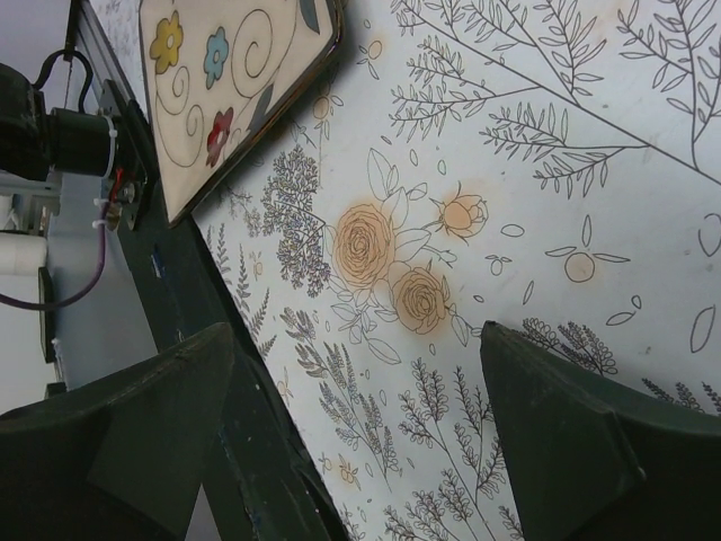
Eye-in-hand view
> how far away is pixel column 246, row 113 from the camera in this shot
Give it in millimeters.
255 millimeters.
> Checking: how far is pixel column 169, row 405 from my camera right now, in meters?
0.098 meters.
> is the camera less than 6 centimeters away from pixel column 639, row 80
No.
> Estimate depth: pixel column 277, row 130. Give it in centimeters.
25.6 centimeters.
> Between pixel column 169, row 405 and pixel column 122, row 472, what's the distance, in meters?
0.020 meters.
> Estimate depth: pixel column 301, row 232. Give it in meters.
0.240 meters.
